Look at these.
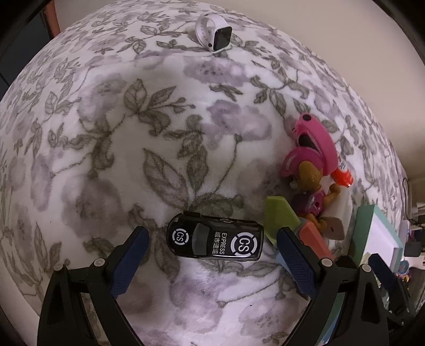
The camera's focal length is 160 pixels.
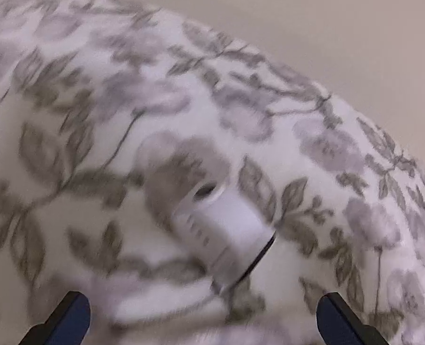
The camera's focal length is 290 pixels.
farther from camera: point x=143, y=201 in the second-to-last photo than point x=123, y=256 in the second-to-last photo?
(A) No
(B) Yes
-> B
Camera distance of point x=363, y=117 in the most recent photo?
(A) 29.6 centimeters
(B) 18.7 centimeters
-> A
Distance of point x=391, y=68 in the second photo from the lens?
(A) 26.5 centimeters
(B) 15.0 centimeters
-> A
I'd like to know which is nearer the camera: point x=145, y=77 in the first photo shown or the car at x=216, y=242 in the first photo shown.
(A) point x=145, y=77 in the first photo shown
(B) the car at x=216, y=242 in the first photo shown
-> B
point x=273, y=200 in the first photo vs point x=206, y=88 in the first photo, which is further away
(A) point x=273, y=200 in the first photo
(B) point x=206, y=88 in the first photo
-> B
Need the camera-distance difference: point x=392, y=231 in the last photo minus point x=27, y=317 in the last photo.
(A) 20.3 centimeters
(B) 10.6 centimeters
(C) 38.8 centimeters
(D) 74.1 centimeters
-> B
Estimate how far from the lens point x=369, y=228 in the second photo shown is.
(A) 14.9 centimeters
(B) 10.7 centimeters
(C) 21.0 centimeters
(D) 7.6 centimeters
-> C
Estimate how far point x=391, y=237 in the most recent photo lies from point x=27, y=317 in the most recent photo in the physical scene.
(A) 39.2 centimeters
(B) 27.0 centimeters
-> B
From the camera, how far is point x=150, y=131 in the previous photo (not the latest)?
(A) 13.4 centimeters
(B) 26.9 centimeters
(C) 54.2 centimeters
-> A
